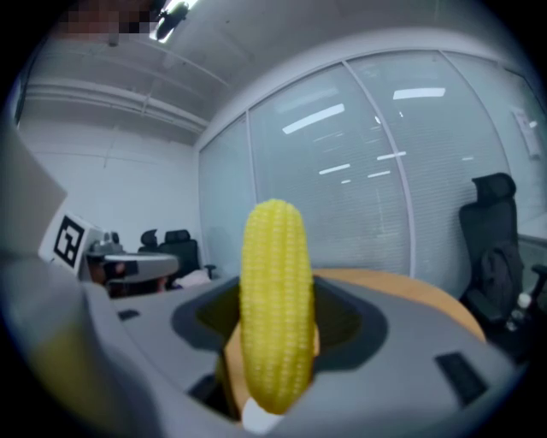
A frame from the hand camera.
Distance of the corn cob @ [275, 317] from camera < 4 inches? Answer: yes
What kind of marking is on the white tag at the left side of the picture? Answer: A black-and-white square code pattern
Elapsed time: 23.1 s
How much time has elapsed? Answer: The elapsed time is 23.1 s.
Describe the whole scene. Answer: A gripper holds a yellow ear of corn upright in front of the camera, with a wooden surface behind it. The setting looks like an office, with black chairs, white walls and large glass partition panels. Ceiling lights are reflected in the glass.
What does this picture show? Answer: It shows a wide-angle view of a gripper holding a yellow corn cob in an office-like room with glass panels and black chairs.
